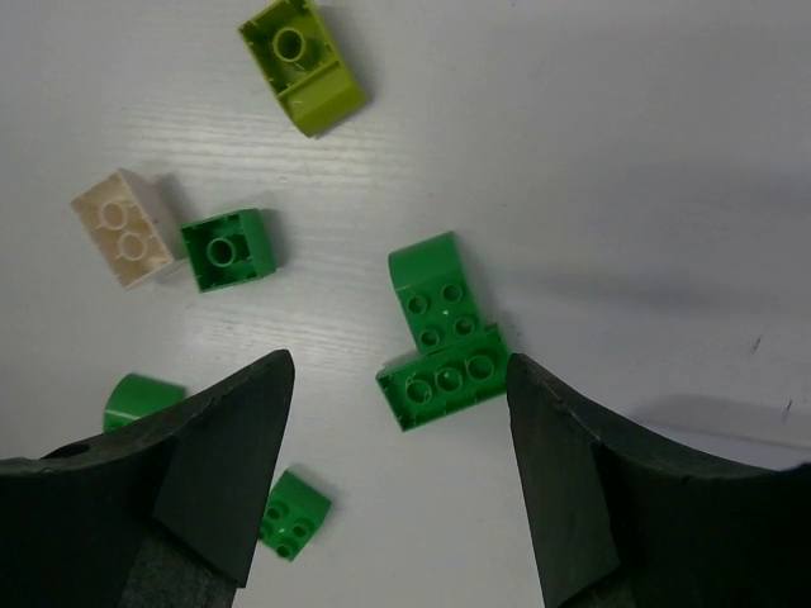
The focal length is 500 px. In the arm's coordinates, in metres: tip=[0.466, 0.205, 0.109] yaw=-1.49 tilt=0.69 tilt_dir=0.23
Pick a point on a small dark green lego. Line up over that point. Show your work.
Small dark green lego: at (229, 250)
Spot straight below the gripper: (425, 311)
Error right in the picture ≈ -0.090 m
Error up in the picture ≈ 0.026 m
Picture right, in the arm's axes = (cos(yaw), sin(yaw)) = (cos(-1.49), sin(-1.49)) = (0.081, -0.997)
Picture up, in the arm's axes = (-sin(yaw), cos(yaw)) = (0.997, 0.081)
Move = error right × picture right + error up × picture up = -0.090 × (0.081, -0.997) + 0.026 × (0.997, 0.081) = (0.019, 0.092) m
Goal = tip + move = (0.466, 0.205) + (0.019, 0.092) = (0.485, 0.297) m
Distance to move = √(0.019² + 0.092²) = 0.094 m
Lined up already (within 0.02 m)? 0.094 ≥ 0.02, so no
